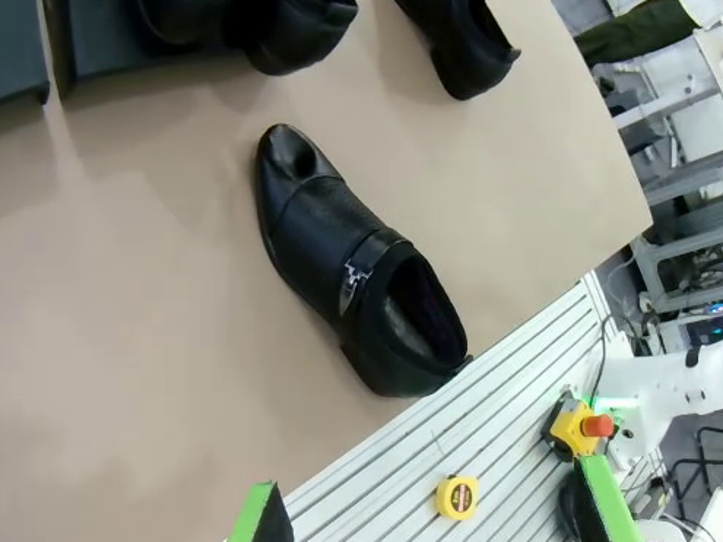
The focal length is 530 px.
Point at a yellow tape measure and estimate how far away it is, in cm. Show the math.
Position in the image: (459, 494)
Edge pixels: (455, 476), (455, 520)
Span in pixels = 520 - 476 = 44 px
Physical span ~ 6.0 cm
Depth = focal length * physical span / span in pixels = 530 * 6.0 / 44 = 72.3 cm
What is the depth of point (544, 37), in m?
0.833
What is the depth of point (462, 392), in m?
0.755
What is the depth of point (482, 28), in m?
0.573
